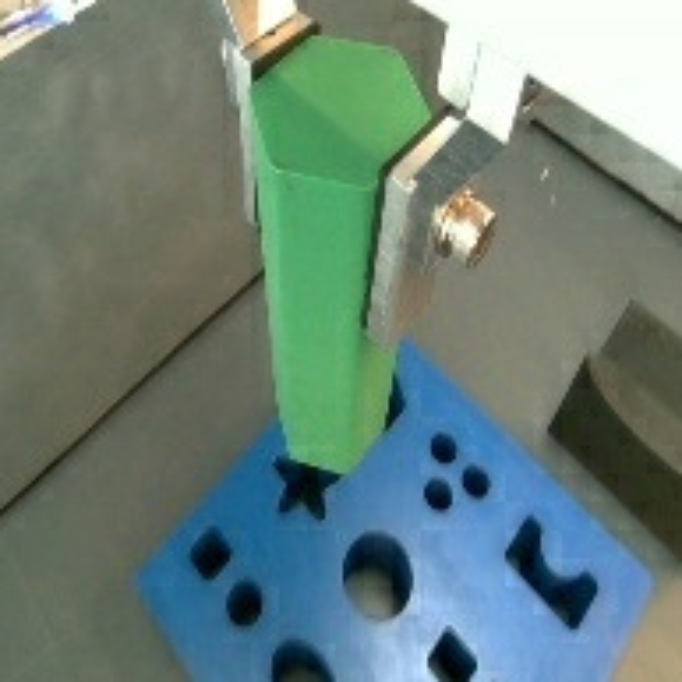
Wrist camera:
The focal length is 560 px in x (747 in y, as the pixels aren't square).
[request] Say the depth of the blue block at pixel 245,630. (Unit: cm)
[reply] Maybe 32.3 cm.
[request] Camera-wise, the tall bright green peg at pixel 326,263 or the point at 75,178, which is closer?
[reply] I'd say the tall bright green peg at pixel 326,263.
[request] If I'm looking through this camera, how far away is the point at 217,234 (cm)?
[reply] Maybe 47.4 cm.
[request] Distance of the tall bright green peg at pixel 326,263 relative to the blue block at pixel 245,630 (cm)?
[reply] Approximately 25.0 cm.
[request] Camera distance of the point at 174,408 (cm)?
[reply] 45.0 cm.
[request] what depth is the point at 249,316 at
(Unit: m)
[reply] It's roughly 0.495 m from the lens.
